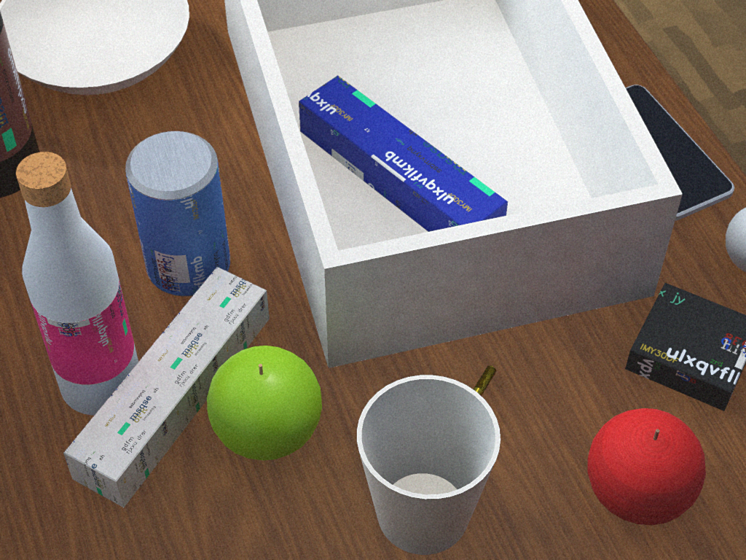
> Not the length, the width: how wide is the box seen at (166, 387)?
0.055 m
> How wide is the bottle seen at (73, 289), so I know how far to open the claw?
0.059 m
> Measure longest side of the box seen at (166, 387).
0.189 m
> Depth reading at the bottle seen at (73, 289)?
0.872 m
